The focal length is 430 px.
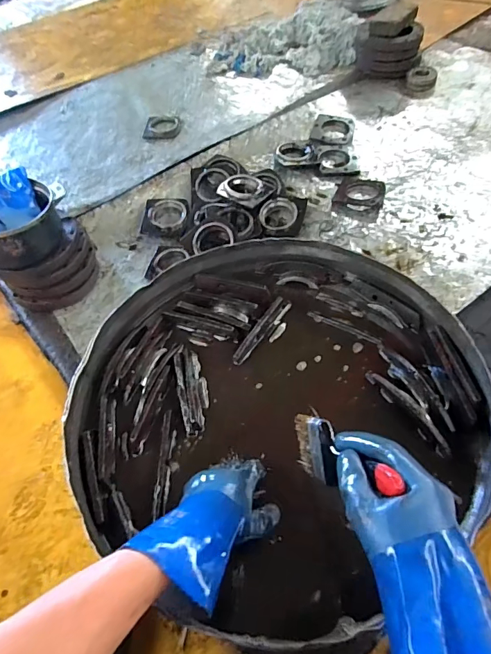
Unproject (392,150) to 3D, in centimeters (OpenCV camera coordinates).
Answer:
(52.5, -63.1, 153.8)

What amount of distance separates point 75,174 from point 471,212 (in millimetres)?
1402

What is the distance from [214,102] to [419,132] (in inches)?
34.08

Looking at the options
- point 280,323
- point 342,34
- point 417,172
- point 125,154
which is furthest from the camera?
point 342,34

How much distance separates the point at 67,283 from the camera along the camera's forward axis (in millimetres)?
1224

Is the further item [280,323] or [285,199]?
[285,199]

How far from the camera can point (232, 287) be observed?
0.781 metres

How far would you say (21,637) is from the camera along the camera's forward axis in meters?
0.341

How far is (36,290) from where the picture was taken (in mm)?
1185

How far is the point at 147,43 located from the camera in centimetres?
221.6

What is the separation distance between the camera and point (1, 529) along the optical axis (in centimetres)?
94.3

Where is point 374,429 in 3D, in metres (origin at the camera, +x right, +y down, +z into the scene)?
(0.193, 0.154, 0.644)

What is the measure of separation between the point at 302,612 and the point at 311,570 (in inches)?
2.15

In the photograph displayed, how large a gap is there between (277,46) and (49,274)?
5.081 ft

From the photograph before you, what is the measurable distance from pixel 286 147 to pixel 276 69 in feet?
2.198

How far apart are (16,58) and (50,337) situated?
1.922 meters

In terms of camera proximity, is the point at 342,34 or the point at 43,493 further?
the point at 342,34

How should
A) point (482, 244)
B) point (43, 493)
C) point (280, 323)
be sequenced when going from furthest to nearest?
point (482, 244), point (43, 493), point (280, 323)

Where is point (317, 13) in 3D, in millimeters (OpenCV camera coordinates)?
(329, -1426, 1950)

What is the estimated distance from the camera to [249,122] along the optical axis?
68.32 inches

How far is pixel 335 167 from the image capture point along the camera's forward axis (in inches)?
58.95

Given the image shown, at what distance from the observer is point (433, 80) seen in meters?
1.698

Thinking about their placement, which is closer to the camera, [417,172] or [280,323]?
[280,323]
